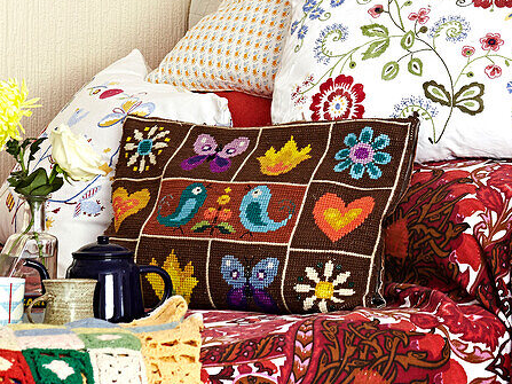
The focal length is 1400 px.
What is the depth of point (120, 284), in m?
1.910
